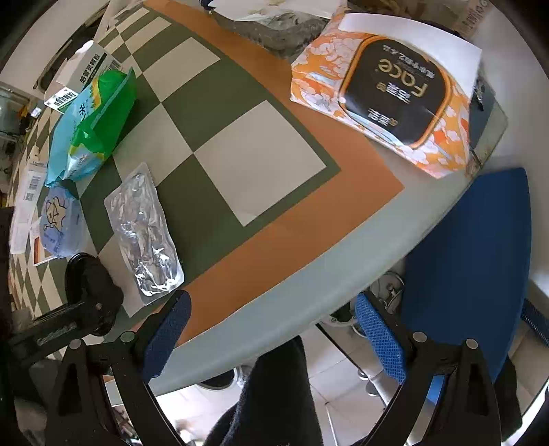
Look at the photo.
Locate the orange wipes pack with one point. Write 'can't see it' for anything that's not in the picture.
(387,92)
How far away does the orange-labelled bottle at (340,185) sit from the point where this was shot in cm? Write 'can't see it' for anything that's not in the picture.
can't see it
